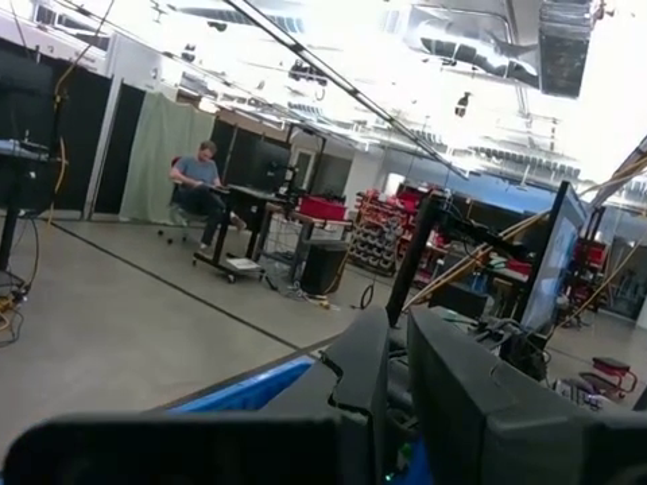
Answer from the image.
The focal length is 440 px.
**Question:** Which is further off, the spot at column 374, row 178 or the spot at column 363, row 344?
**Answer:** spot at column 374, row 178

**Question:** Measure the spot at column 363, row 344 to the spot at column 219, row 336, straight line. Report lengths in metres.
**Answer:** 3.01

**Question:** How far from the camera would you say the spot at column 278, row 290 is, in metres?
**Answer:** 3.99

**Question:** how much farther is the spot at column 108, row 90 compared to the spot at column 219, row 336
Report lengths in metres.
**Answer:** 1.67

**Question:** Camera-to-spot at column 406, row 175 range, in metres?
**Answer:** 5.33

